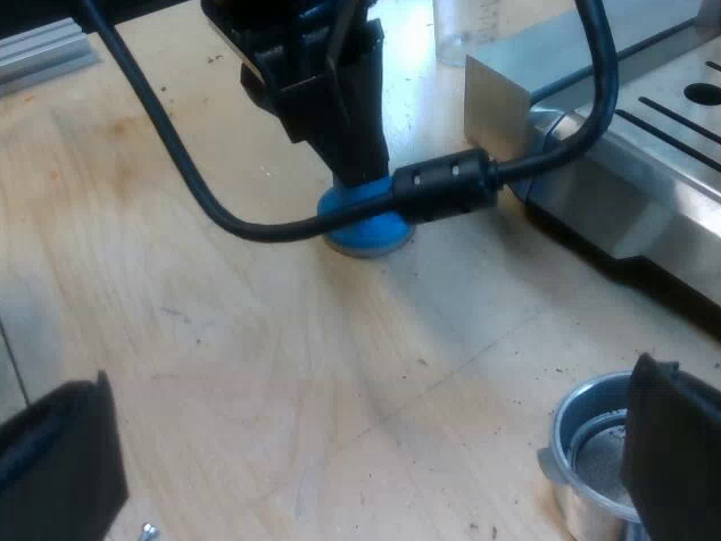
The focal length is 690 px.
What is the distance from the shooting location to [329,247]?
0.353 metres

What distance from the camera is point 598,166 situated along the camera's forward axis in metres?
0.297

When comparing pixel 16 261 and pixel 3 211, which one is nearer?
pixel 16 261

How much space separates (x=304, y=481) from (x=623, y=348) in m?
0.143

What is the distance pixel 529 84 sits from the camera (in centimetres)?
34.5

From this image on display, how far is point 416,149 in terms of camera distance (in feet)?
1.325

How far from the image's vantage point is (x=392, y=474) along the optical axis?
26.1 centimetres

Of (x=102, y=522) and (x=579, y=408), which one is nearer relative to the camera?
(x=102, y=522)

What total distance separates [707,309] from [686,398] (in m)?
0.237

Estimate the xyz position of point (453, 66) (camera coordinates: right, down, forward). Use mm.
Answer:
(61, -135, 463)

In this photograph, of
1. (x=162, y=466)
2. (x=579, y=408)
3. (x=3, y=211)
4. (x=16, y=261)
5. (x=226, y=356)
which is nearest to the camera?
(x=579, y=408)

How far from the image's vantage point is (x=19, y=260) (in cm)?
36.7

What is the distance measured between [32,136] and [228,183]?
0.148m

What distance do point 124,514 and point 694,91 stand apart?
0.302m

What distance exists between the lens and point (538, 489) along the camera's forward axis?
0.824 ft

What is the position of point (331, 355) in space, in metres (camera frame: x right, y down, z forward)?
(-0.013, 0.037, 0.304)

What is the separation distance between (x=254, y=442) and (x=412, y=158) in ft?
0.635

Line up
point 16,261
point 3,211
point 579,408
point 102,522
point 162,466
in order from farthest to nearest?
point 3,211 → point 16,261 → point 162,466 → point 579,408 → point 102,522

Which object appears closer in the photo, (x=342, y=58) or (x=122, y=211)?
(x=342, y=58)

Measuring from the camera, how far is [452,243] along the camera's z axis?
1.134 ft

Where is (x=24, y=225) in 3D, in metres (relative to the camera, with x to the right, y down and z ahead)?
(-0.184, -0.025, 0.387)

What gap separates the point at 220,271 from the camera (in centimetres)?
34.8

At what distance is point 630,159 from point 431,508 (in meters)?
0.164
